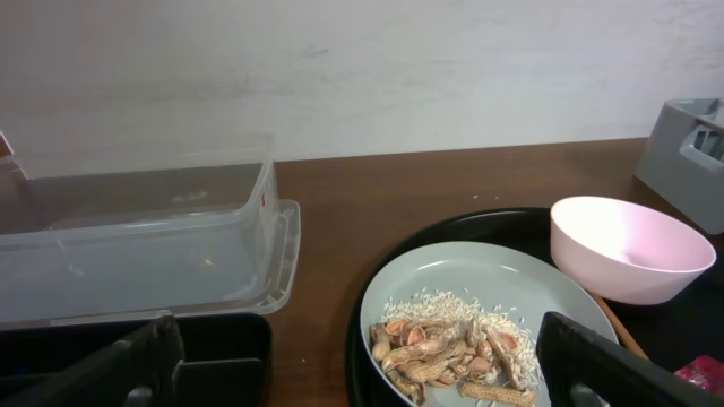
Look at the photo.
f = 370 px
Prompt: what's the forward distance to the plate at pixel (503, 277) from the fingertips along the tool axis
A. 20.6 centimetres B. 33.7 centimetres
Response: A. 20.6 centimetres

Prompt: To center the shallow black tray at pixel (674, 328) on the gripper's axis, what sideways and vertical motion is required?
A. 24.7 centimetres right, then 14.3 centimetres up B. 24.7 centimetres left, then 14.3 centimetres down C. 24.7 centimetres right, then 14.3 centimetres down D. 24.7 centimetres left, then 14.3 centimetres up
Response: C. 24.7 centimetres right, then 14.3 centimetres down

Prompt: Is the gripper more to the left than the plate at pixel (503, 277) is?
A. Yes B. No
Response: A. Yes

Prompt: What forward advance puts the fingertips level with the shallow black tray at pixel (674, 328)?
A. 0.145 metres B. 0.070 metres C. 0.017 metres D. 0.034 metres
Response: A. 0.145 metres

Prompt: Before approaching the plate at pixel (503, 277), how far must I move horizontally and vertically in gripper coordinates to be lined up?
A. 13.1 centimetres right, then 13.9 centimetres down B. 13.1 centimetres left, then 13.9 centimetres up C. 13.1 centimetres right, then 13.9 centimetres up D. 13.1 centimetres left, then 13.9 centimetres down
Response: A. 13.1 centimetres right, then 13.9 centimetres down

